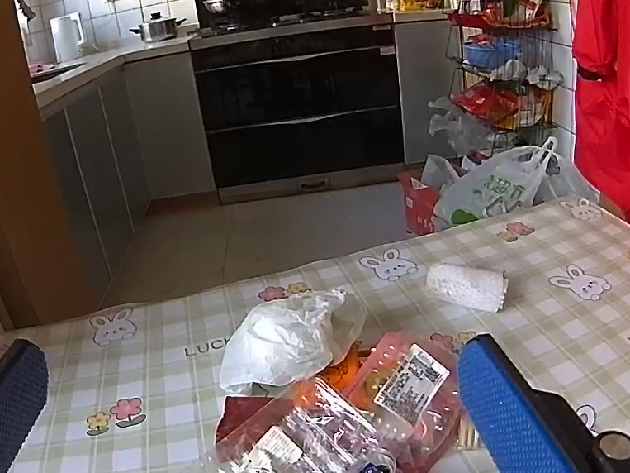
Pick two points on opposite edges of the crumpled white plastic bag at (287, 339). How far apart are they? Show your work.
Physical size: about 18.0 cm
Opposite edges: (220, 370), (361, 307)
Size in pixels = sqrt((361 - 220)^2 + (370 - 307)^2) = 154 px
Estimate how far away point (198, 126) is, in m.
2.31
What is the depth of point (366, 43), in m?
2.14
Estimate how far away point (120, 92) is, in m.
2.12
